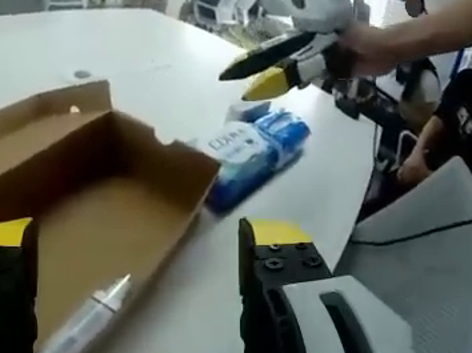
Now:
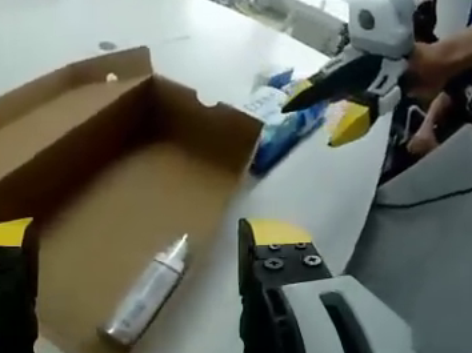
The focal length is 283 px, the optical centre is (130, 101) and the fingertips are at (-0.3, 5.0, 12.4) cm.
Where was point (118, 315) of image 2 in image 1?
[49, 346]
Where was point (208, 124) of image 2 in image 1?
[166, 162]
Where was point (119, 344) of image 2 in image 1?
out of view
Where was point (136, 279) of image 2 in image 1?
[71, 315]
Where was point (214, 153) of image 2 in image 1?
[170, 191]
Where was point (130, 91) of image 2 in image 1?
[86, 125]
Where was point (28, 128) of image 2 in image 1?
out of view
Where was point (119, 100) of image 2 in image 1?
[74, 134]
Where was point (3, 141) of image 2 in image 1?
out of view
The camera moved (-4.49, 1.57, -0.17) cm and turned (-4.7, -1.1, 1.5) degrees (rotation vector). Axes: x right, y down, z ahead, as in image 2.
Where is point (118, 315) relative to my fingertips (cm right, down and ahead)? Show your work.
Match in image 1: (49, 346)
Lens distortion: too large to triangulate
Depth ≈ 17.0 cm
Right of the camera ≈ -1.0 cm
Down from the camera ≈ 16.3 cm
Offset = (right, down, depth) − fingertips = (-1.0, 16.3, 17.0) − (-0.3, 5.0, 12.4) = (-0.7, 11.3, 4.6) cm
Between the fingers? no
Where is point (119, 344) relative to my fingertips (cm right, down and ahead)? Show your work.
Match in image 1: out of view, so can't triangulate
Depth ≈ 15.6 cm
Right of the camera ≈ -0.9 cm
Down from the camera ≈ 18.6 cm
Offset = (right, down, depth) − fingertips = (-0.9, 18.6, 15.6) − (-0.3, 5.0, 12.4) = (-0.6, 13.6, 3.2) cm
Between the fingers? no
